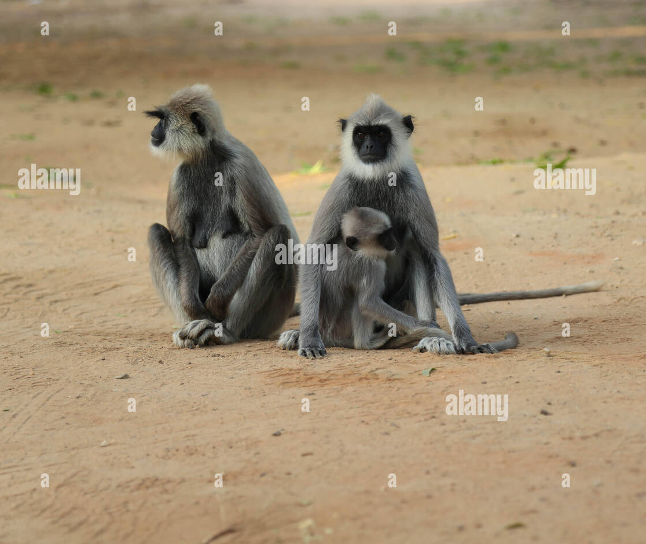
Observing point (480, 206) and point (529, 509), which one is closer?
point (529, 509)

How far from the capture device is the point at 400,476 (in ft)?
12.9

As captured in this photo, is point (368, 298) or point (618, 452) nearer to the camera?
point (618, 452)

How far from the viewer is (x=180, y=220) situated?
6752 millimetres

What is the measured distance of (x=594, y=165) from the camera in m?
11.0

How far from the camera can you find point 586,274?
7.55m

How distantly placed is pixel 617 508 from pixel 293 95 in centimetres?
1447

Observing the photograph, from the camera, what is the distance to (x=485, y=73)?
1911 centimetres

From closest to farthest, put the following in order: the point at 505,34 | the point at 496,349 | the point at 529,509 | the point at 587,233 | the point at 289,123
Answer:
the point at 529,509 → the point at 496,349 → the point at 587,233 → the point at 289,123 → the point at 505,34

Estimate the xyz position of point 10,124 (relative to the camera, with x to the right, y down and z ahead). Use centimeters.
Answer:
(-497, -235, 1460)

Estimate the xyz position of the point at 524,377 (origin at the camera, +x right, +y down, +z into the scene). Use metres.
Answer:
(1.09, 0.57, 5.01)

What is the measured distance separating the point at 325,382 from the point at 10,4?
88.9 ft

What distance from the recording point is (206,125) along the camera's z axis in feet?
21.7

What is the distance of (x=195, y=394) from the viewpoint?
16.8 feet

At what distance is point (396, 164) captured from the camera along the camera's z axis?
593cm

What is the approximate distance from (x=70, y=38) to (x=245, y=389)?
19909mm

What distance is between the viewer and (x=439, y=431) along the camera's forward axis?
171 inches

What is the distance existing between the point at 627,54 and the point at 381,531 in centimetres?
1899

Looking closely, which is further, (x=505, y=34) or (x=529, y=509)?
(x=505, y=34)

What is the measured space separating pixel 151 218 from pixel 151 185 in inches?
105

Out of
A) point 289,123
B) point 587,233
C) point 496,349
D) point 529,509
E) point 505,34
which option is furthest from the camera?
point 505,34

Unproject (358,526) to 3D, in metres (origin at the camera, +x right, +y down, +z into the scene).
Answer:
(0.14, 0.99, 3.57)

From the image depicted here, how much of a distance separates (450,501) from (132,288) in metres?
4.90
